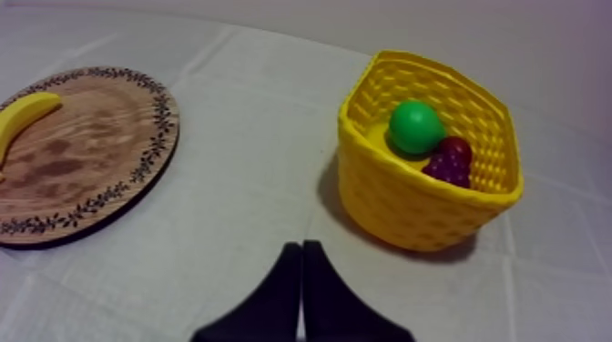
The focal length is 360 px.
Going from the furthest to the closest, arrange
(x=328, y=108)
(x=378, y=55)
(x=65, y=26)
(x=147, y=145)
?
1. (x=65, y=26)
2. (x=328, y=108)
3. (x=378, y=55)
4. (x=147, y=145)

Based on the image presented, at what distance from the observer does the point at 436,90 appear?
0.427 metres

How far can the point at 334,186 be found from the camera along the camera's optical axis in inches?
14.82

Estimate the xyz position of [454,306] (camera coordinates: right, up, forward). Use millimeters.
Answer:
(130, -126, 298)

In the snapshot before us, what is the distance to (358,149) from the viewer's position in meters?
0.272

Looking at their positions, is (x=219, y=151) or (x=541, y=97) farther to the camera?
(x=541, y=97)

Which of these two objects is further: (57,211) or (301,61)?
(301,61)

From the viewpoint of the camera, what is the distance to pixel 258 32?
1.990 ft

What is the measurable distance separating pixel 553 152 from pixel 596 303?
1.003 feet

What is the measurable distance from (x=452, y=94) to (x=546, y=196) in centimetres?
21.6

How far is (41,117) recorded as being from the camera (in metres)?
0.359

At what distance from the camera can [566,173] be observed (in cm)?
49.9

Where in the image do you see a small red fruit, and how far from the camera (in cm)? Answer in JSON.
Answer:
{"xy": [459, 145], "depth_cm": 40.5}

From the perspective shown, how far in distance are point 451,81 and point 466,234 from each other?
8.25 inches

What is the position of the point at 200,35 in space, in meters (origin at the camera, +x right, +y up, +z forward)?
(-0.203, 0.243, 0.566)

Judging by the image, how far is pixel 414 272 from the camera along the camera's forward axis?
319 mm

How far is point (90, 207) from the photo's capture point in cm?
28.3

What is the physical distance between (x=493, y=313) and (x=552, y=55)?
534 millimetres

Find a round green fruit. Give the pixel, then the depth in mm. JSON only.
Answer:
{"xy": [415, 127], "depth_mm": 406}
